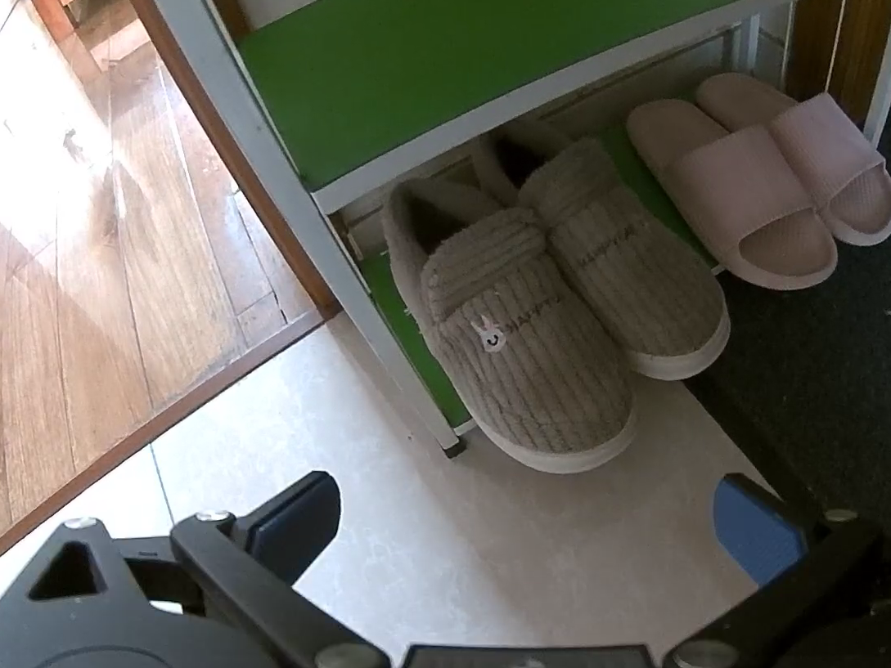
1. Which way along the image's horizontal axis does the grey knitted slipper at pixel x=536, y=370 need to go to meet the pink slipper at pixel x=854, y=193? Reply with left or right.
right
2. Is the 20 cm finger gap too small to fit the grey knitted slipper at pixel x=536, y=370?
Nope
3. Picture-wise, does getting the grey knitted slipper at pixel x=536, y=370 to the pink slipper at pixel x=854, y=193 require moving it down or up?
up
